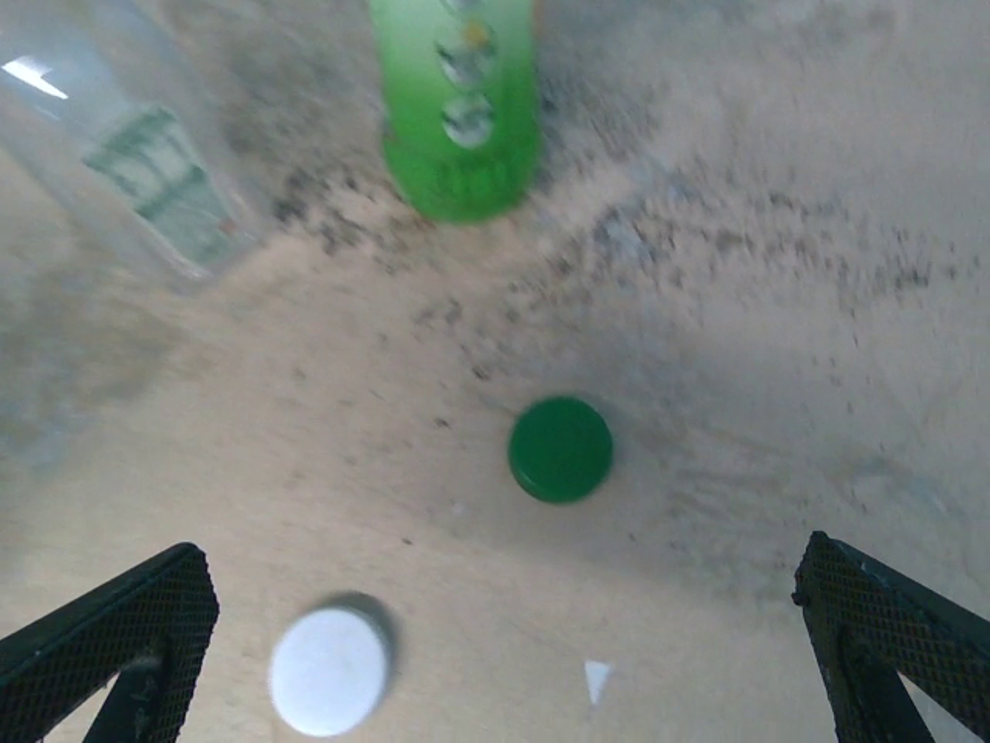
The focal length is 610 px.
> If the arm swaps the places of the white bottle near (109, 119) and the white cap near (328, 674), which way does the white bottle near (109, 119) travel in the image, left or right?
right
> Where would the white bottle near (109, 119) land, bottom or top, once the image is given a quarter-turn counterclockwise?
bottom
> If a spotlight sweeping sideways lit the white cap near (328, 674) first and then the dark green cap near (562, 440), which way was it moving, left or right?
right
